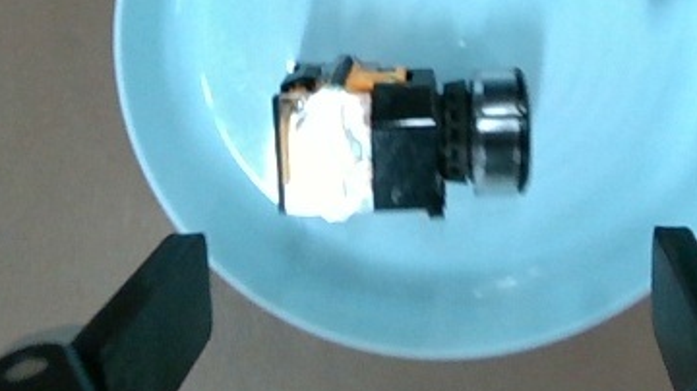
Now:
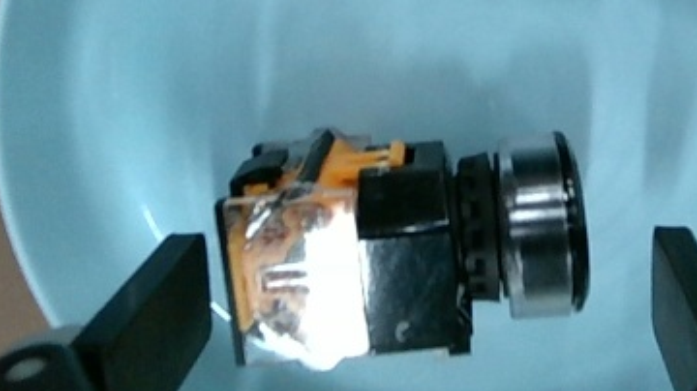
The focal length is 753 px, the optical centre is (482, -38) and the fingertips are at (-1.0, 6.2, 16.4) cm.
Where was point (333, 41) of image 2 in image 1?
out of view
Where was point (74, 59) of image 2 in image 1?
out of view
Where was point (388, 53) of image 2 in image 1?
[397, 1]
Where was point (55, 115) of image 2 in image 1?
[157, 31]
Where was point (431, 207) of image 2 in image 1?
[424, 110]
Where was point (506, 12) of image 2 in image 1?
out of view
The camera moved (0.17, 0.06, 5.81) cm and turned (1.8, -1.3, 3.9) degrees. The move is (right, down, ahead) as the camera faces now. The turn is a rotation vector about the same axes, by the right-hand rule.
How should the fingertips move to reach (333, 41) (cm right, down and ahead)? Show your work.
Match in image 1: out of view, so can't triangulate
Depth by eye ≈ 15.8 cm
Right of the camera = (x − centre x) × depth / focal length = (333 − 482) × 15.8 / 753 = -3.1 cm
Down from the camera = (y − centre y) × depth / focal length = (41 − (-38)) × 15.8 / 753 = 1.7 cm
Offset = (right, down, depth) − fingertips = (-3.1, 1.7, 15.8) − (-1.0, 6.2, 16.4) = (-2.1, -4.5, -0.6) cm
Is that point where the fingertips would close? no
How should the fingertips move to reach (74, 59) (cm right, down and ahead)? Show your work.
Match in image 1: out of view, so can't triangulate
Depth by eye ≈ 14.8 cm
Right of the camera = (x − centre x) × depth / focal length = (74 − 482) × 14.8 / 753 = -8.0 cm
Down from the camera = (y − centre y) × depth / focal length = (59 − (-38)) × 14.8 / 753 = 1.9 cm
Offset = (right, down, depth) − fingertips = (-8.0, 1.9, 14.8) − (-1.0, 6.2, 16.4) = (-7.0, -4.3, -1.6) cm
Is that point where the fingertips would close? no
